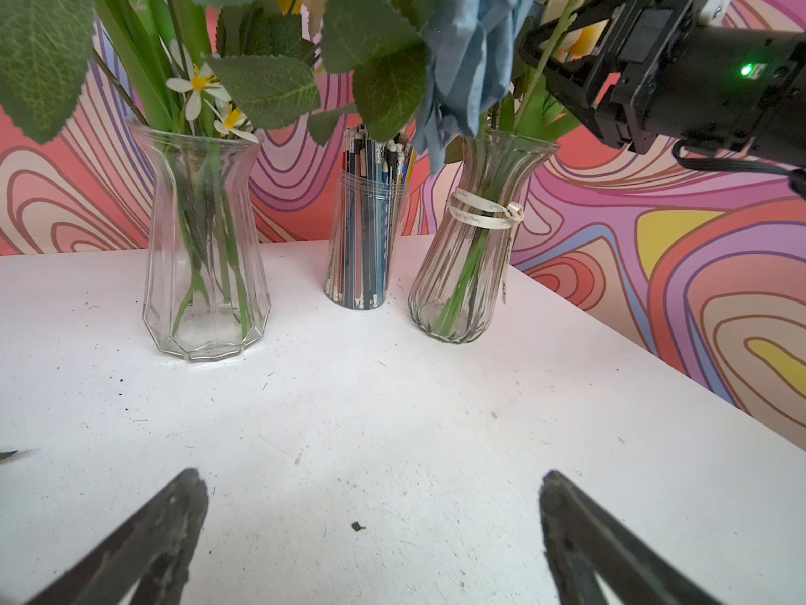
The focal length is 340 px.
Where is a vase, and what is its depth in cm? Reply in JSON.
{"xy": [459, 280], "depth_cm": 37.2}
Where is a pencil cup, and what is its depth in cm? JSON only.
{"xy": [372, 204], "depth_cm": 36.5}
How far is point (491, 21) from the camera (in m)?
0.101
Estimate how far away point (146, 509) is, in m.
0.077
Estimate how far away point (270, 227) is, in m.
0.563
